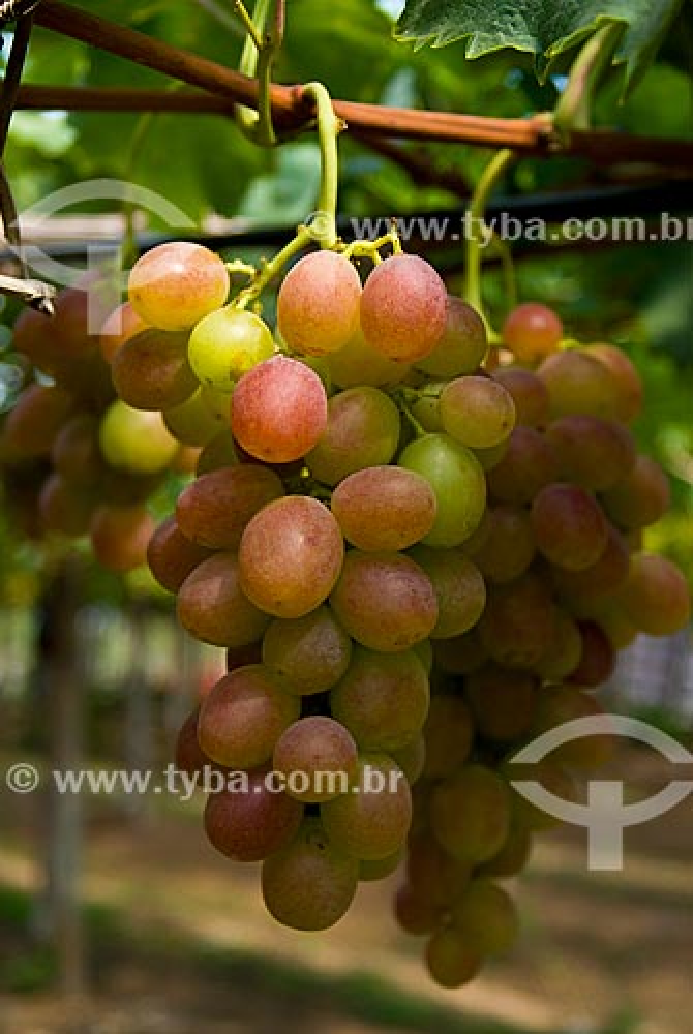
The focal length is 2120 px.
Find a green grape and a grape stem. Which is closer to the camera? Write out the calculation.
Green grape: at (290, 557), depth ≈ 41.0 cm
Grape stem: at (478, 232), depth ≈ 55.4 cm
Depths: 41.0 < 55.4
Closer to the camera: green grape
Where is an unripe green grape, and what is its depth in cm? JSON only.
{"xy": [449, 487], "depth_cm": 43.5}
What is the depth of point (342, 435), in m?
0.427
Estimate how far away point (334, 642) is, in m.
0.427
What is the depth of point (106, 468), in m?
0.610
